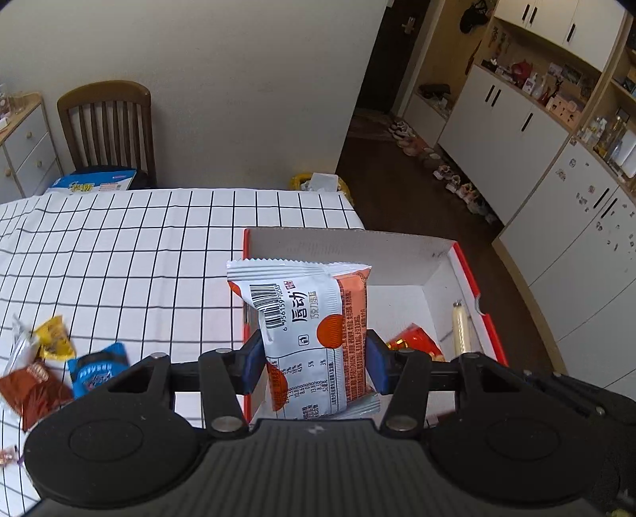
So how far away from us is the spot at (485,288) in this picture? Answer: Around 1532 mm.
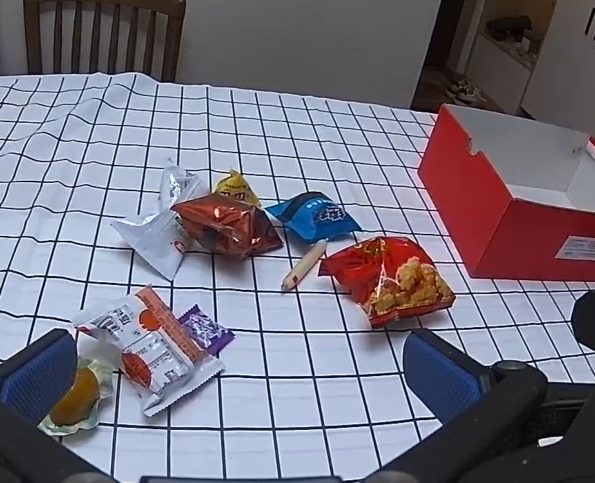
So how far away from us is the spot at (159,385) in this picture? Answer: Around 338 mm.
